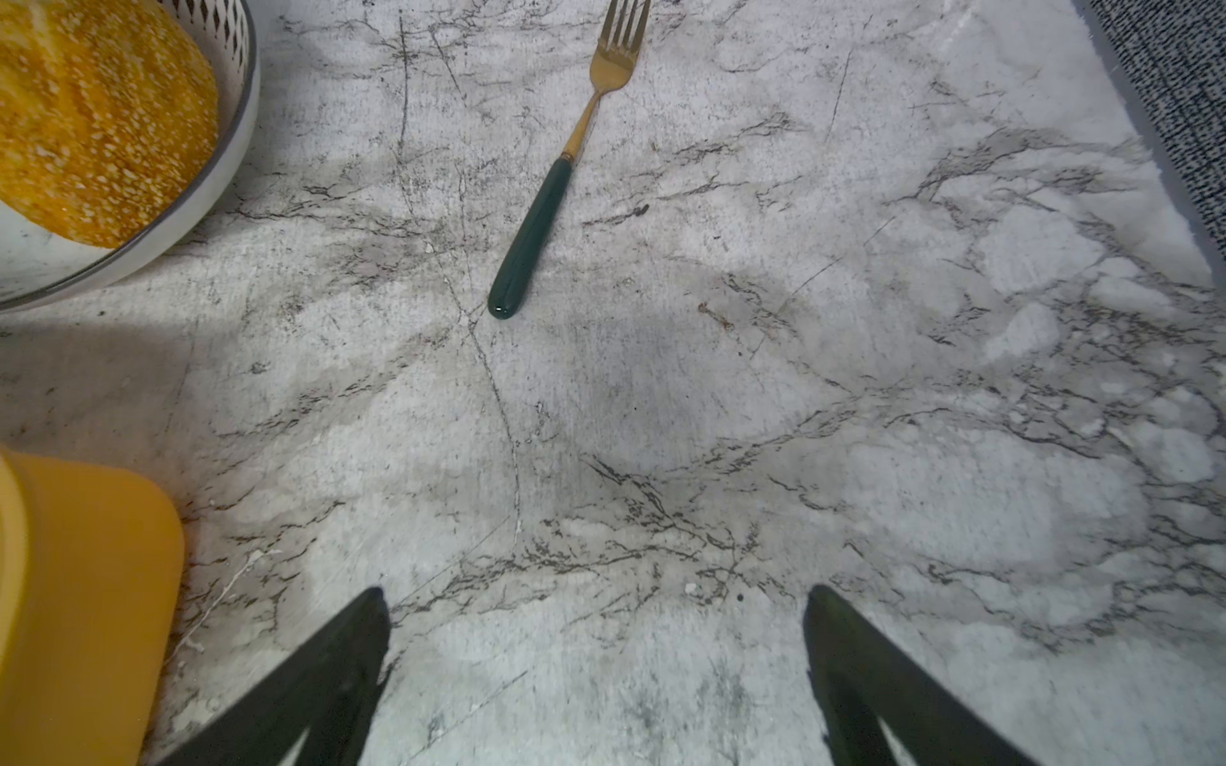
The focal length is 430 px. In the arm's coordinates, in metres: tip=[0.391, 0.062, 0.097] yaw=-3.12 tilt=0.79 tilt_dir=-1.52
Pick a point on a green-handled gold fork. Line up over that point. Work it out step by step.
Green-handled gold fork: pixel (564, 165)
Going straight down, the gripper lands at: (604, 576)
Gap right in the picture ≈ -0.023 m
Gap up in the picture ≈ 0.183 m
Picture right, in the arm's axes = (cos(yaw), sin(yaw)) = (cos(-3.12), sin(-3.12)) = (-1.000, -0.022)
Picture up, in the arm's axes = (-sin(yaw), cos(yaw)) = (0.022, -1.000)
Move = gap right × picture right + gap up × picture up = -0.023 × (-1.000, -0.022) + 0.183 × (0.022, -1.000) = (0.027, -0.182) m
Goal = tip + move = (0.391, 0.062) + (0.027, -0.182) = (0.418, -0.120) m
Distance to move = √(0.027² + (-0.182)²) = 0.184 m
Lined up to begin with (within 0.02 m)? 0.184 ≥ 0.02, so no
